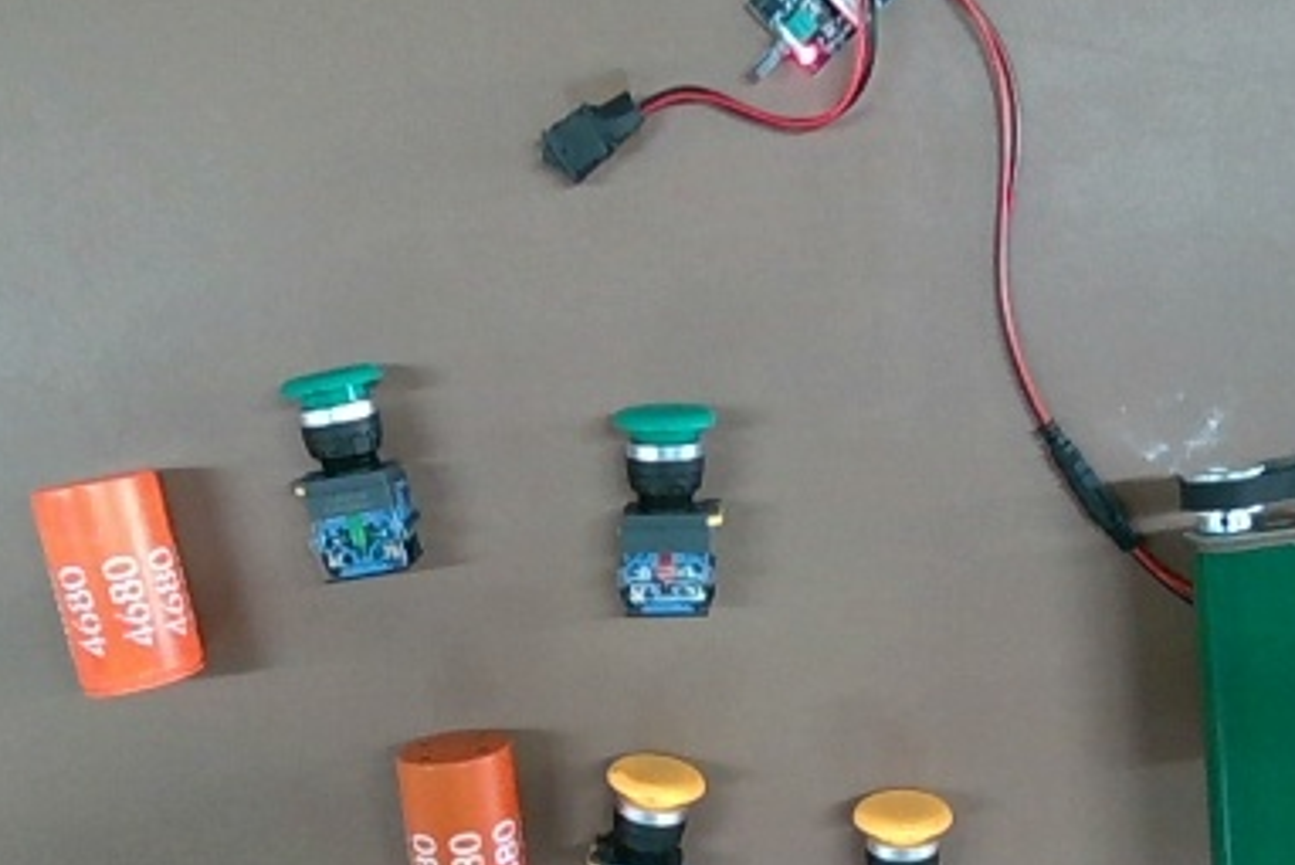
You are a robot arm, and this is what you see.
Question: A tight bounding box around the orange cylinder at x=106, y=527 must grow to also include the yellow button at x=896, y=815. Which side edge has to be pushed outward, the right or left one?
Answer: right

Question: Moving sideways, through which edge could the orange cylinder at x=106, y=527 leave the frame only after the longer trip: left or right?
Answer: right

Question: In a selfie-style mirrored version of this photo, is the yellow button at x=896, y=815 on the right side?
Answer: no

